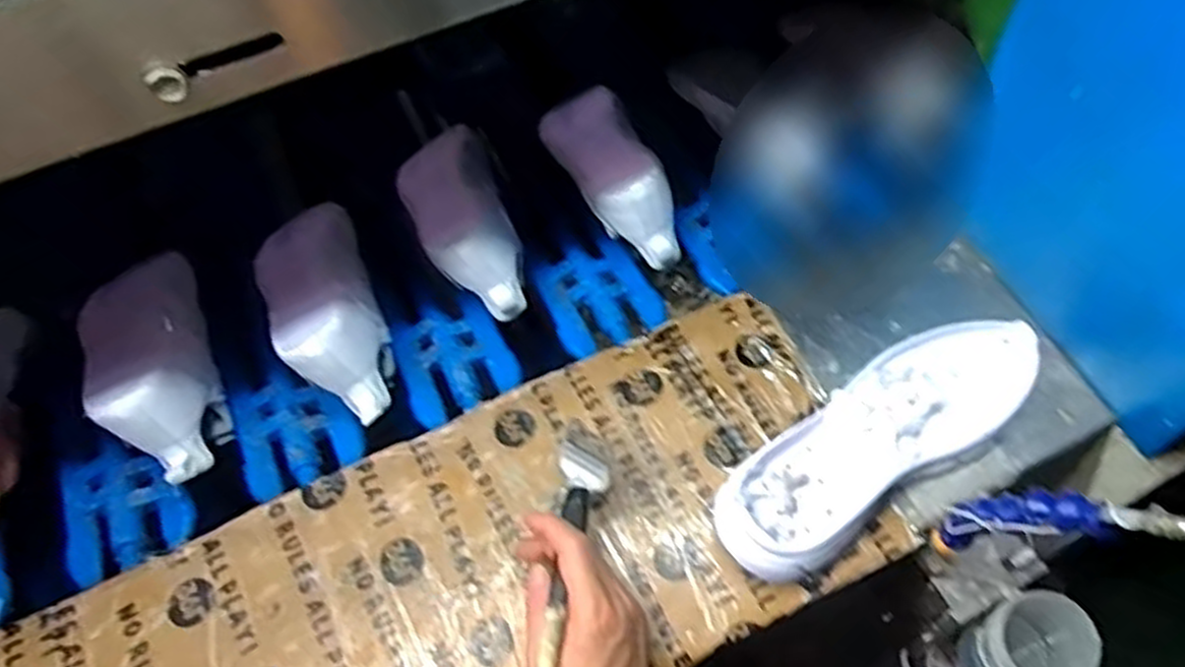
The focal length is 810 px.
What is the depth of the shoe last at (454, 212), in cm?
71.7
